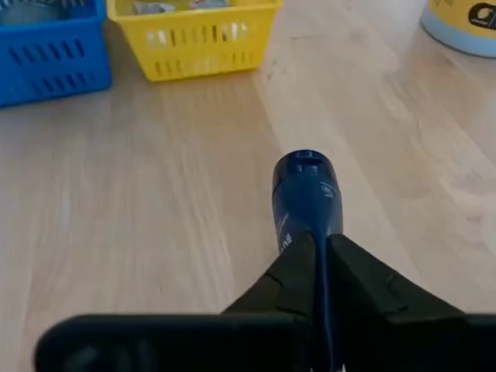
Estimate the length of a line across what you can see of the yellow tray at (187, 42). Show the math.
True size: about 9.4 cm
Edge pixels: (128, 40), (267, 40)
Size in the image = 267 - 128 = 139 px
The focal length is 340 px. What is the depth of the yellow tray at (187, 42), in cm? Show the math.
Distance from the camera = focal length * true size / size in the image = 340 * 9.4 / 139 = 23.0 cm
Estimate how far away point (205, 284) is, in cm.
16.1
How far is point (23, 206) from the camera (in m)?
0.180
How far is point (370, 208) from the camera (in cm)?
19.7
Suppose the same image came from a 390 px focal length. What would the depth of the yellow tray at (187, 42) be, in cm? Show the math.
Distance from the camera = focal length * true size / size in the image = 390 * 9.4 / 139 = 26.4 cm
